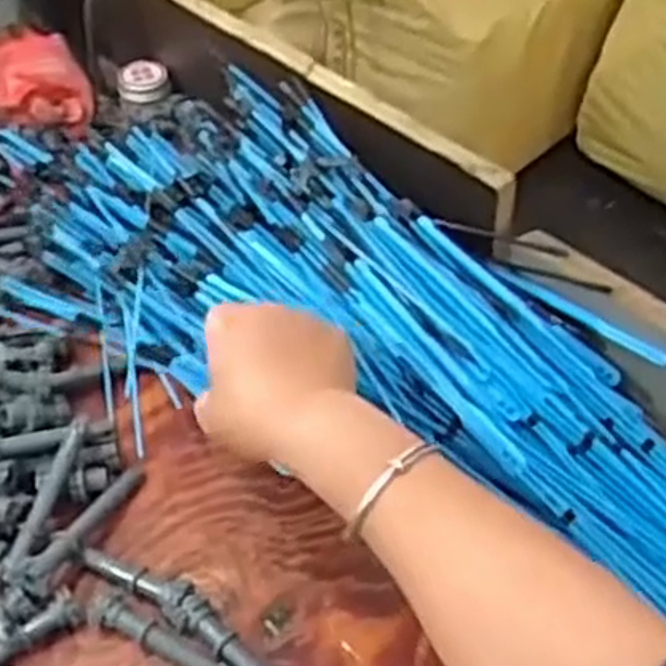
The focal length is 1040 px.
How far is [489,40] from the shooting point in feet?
5.358

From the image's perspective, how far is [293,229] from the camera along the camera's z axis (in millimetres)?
635

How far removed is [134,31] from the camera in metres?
0.868

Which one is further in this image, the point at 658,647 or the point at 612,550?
the point at 612,550

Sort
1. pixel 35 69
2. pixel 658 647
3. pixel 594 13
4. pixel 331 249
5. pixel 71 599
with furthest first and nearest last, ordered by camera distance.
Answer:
1. pixel 594 13
2. pixel 35 69
3. pixel 331 249
4. pixel 71 599
5. pixel 658 647

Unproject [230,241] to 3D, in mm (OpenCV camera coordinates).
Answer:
(-62, -56, 647)

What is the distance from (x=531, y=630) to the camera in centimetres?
40.7

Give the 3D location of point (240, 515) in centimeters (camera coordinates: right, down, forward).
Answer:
(-5.3, 10.5, 60.8)

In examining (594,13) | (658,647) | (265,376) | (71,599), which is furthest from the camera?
(594,13)

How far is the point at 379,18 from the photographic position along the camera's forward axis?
164.1 cm

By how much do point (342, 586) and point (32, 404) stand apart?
210 mm

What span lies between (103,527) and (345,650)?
0.509 feet

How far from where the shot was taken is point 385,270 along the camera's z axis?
2.025 feet

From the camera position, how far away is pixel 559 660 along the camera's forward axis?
398 millimetres

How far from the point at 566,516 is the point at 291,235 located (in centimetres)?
23.4

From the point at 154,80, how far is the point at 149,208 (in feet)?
0.678

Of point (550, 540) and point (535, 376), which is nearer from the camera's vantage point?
point (550, 540)

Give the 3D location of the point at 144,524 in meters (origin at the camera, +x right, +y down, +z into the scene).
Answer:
(-0.106, 0.109, 0.600)

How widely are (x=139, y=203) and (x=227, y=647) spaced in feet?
0.947

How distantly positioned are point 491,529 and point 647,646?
78mm

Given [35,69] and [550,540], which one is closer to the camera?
[550,540]

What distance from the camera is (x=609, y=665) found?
386mm

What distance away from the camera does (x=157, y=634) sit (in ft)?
1.798
